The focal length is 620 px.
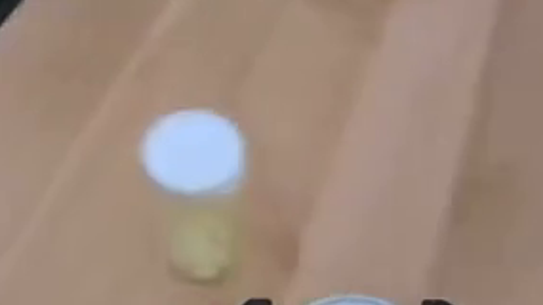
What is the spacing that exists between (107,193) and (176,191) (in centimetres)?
7.7

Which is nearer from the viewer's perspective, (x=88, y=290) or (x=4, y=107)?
(x=88, y=290)

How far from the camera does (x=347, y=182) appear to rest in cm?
23.6

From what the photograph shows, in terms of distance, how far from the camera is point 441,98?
0.265m

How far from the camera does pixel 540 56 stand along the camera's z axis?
0.929 feet

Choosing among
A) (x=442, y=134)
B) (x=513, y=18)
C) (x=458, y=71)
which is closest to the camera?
(x=442, y=134)

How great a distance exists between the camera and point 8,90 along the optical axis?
0.830 feet

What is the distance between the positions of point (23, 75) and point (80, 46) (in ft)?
0.087

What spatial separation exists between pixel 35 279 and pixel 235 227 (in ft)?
0.227

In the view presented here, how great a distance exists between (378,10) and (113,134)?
13.5 cm

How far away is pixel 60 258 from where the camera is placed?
211 mm

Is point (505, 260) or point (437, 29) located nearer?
point (505, 260)

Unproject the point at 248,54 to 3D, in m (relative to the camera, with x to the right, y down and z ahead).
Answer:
(-0.010, -0.041, 0.273)

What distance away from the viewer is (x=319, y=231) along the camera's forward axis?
22.3cm

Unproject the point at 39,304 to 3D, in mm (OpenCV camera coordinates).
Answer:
(-76, 50, 201)

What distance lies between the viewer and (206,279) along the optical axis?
8.23 inches

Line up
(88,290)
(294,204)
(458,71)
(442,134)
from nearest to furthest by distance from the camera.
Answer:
(88,290)
(294,204)
(442,134)
(458,71)

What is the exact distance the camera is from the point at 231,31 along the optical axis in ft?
0.918

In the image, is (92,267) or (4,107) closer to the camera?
(92,267)

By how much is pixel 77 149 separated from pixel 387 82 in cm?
13.0

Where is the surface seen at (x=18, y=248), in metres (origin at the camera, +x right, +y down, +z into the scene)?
(-0.086, 0.033, 0.212)

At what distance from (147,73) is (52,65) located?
3.9cm

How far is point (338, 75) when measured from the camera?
0.268 m
